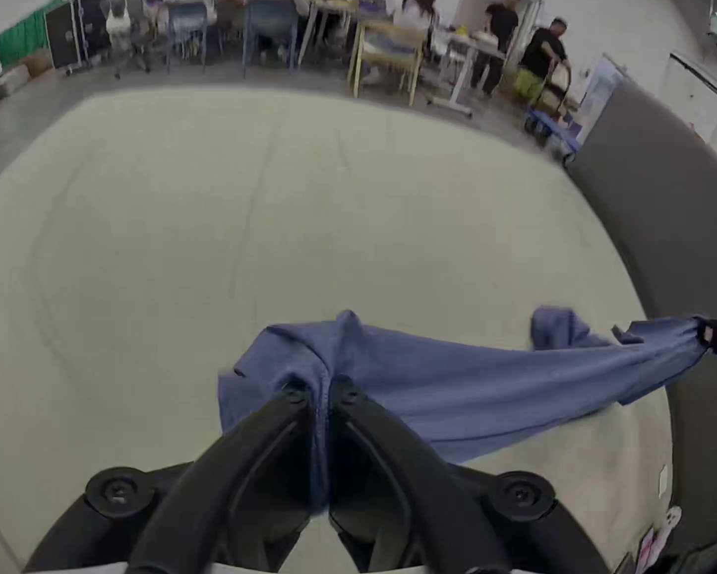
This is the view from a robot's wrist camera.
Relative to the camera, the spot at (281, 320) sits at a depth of 12.9 inches.
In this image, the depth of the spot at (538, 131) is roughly 110.7 inches.
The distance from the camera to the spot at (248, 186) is 17.2 inches.
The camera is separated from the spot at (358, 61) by 70.4 inches.
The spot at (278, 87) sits 72.6 inches from the camera.
